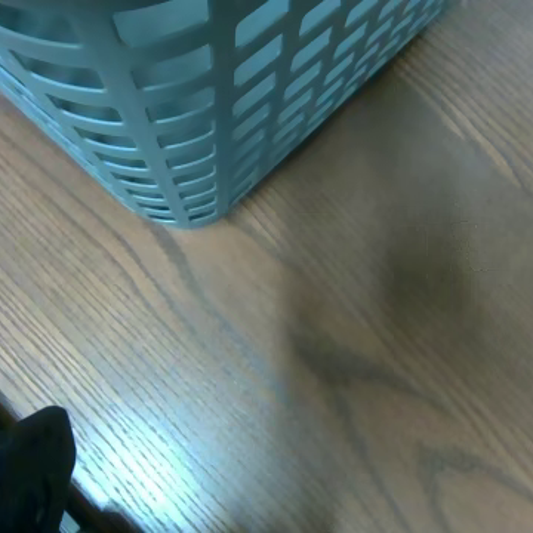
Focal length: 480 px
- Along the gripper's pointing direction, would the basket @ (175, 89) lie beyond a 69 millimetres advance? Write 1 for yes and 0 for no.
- 1
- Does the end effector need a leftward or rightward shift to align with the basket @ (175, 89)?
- left
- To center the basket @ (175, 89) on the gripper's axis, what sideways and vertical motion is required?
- left by 44 millimetres, up by 54 millimetres
